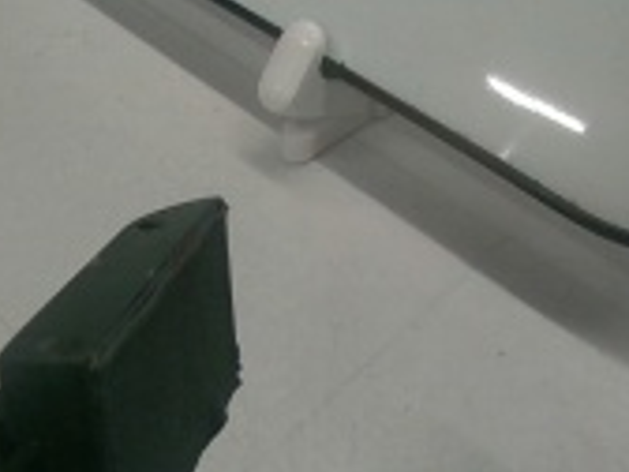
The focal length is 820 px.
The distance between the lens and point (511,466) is 6.0 inches.
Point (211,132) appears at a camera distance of 8.9 inches.
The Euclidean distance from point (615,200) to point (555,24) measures 1.5 inches.
